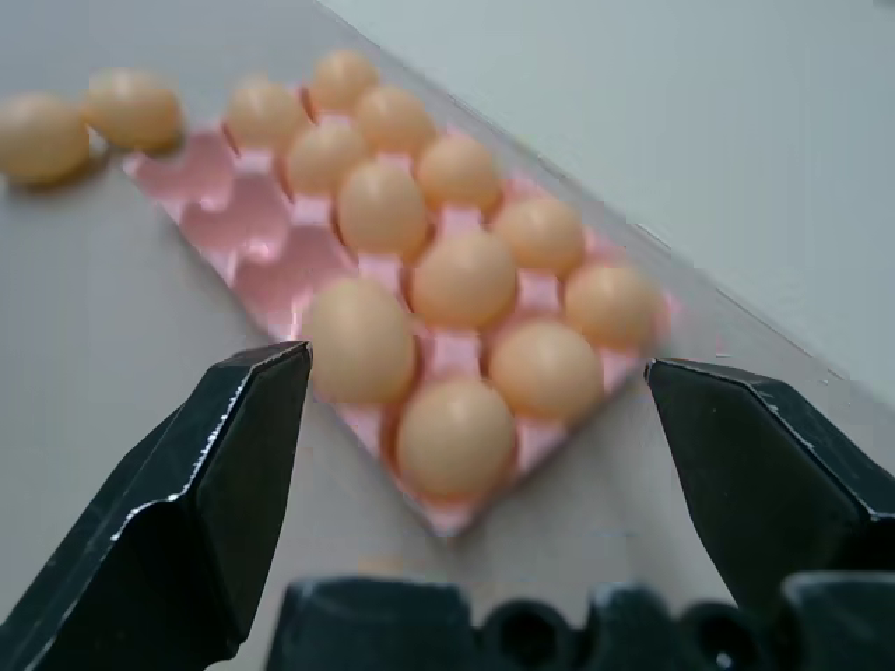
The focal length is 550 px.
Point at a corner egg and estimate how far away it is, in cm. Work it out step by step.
Location: (119, 105)
Edges: (130, 149), (136, 71)
Apparent size = √((136 − 130)² + (149 − 71)²) = 78 px
Actual size ≈ 4.1 cm
Depth = focal length × actual size ÷ apparent size = 550 × 4.1 ÷ 78 = 28.9 cm
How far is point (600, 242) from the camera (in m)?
0.24
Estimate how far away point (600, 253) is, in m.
0.23
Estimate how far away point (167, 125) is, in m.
0.30
